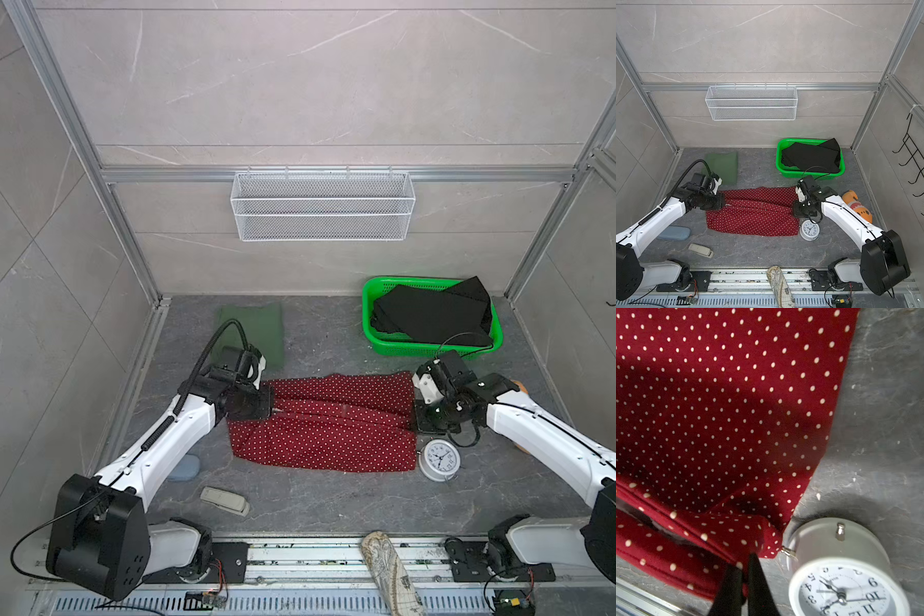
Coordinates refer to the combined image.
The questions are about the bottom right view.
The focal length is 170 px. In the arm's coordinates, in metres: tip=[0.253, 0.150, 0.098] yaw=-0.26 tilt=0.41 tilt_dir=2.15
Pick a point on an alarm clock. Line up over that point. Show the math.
Alarm clock: at (828, 545)
Going straight down, the gripper lands at: (747, 560)
Gap right in the image ≈ 0.049 m
Gap up in the image ≈ -0.016 m, ignoring height (the point only appears above the landing spot because of the viewpoint)
Image right, in the arm's axes = (cos(yaw), sin(yaw)) = (cos(-0.26), sin(-0.26)) = (0.966, -0.257)
Image up, in the arm's axes = (-sin(yaw), cos(yaw)) = (0.257, 0.966)
Move = gap right × image right + gap up × image up = 0.049 × (0.966, -0.257) + (-0.016) × (0.257, 0.966) = (0.043, -0.028) m
New position = tip + move = (0.253, 0.150) + (0.043, -0.028) = (0.296, 0.122) m
Distance to move = √(0.043² + (-0.028)²) = 0.051 m
Lined up before moving (within 0.02 m)? 0.051 ≥ 0.02, so no
